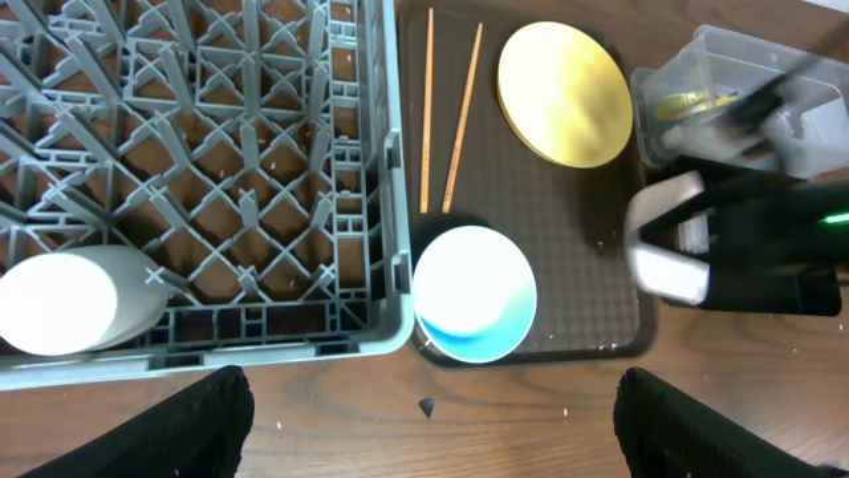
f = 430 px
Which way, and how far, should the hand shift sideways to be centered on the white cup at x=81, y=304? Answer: Looks like 7.7 in left.
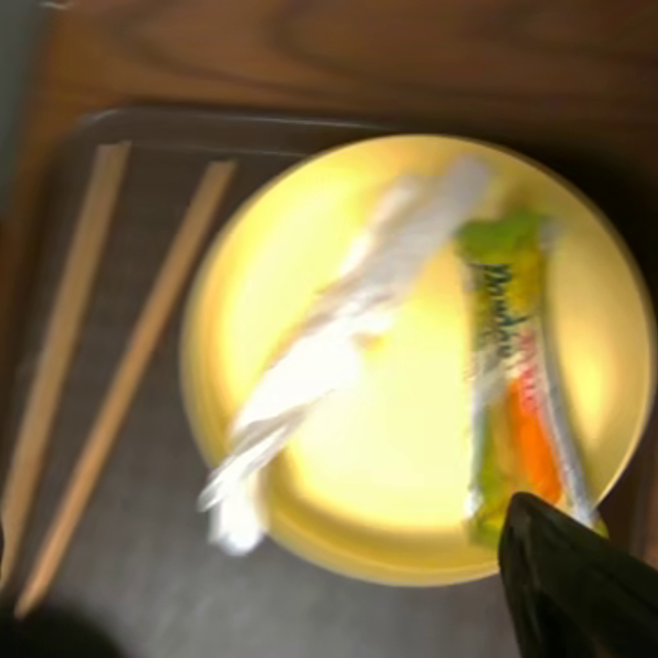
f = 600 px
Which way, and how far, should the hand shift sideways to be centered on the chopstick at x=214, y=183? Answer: Looks like 0.6 in left.
